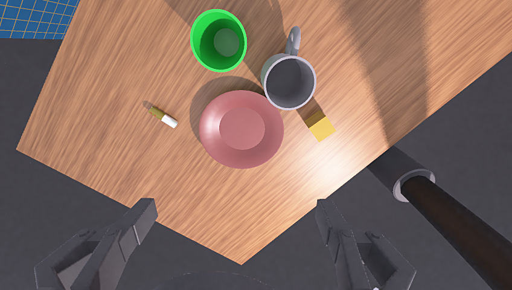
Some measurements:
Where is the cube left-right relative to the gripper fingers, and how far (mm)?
Just about 124 millimeters to the right.
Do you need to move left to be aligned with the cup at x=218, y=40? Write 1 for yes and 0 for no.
1
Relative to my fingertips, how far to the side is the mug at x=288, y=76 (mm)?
68 millimeters to the right.
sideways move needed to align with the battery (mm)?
I'd say 154 millimeters to the left.
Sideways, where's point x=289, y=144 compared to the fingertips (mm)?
79 millimeters to the right to line up with point x=289, y=144.
